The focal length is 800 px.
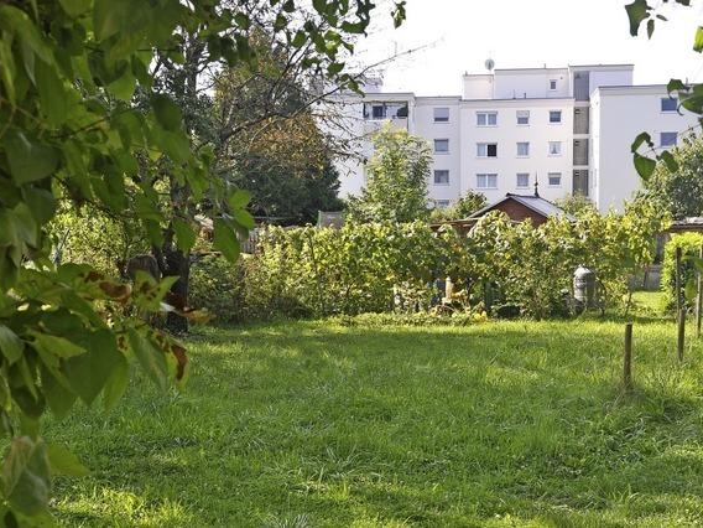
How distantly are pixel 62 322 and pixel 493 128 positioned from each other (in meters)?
50.1

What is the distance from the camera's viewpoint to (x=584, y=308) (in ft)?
39.4

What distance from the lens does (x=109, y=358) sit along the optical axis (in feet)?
2.40

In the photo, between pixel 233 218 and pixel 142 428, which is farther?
pixel 142 428

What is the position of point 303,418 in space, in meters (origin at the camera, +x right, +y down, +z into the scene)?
(-0.32, 1.05, 5.41)

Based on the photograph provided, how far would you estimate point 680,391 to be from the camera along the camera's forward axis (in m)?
5.92

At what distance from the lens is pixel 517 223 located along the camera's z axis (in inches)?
498

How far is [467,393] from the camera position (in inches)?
243

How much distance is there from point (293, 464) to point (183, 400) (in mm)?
1622

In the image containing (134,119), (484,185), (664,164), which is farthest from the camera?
(484,185)

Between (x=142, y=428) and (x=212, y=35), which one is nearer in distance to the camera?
(x=212, y=35)

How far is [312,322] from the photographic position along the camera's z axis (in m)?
11.6

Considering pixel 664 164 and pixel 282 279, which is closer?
pixel 664 164

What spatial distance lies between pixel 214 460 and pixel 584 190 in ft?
157

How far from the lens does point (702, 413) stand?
17.8 feet

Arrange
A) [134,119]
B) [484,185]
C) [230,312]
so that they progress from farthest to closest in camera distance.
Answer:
[484,185]
[230,312]
[134,119]

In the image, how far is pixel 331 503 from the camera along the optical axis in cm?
382

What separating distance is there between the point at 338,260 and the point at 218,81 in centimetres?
383

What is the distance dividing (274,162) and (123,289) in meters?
10.5

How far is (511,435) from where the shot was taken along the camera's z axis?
497 centimetres

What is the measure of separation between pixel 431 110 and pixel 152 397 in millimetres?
45822

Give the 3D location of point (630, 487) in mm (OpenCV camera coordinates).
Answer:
(1451, 1161, 4108)

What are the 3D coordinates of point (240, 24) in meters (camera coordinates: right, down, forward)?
(-0.24, -0.53, 1.76)
